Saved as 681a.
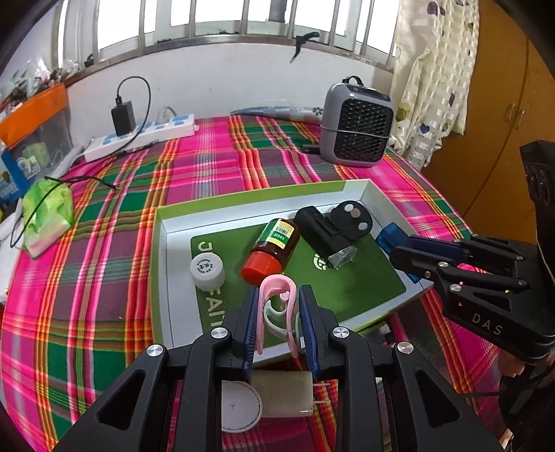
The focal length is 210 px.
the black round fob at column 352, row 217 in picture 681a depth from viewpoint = 21.3 cm
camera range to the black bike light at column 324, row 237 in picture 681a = 18.8 cm
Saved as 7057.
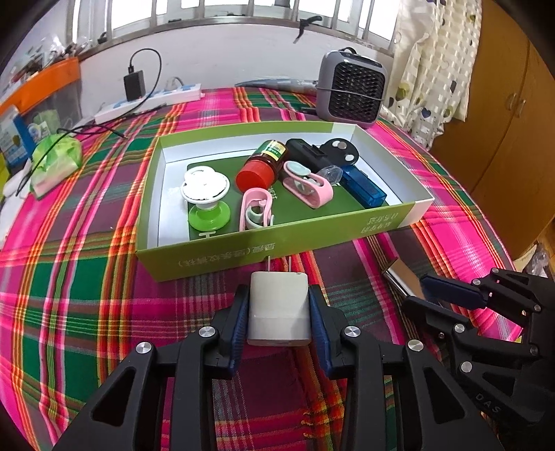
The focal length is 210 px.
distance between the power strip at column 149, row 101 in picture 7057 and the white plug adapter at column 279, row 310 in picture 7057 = 46.8 cm
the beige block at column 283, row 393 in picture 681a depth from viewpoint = 10.4 cm
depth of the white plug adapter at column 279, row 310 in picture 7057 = 10.4 cm
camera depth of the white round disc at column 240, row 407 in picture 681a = 8.9 cm
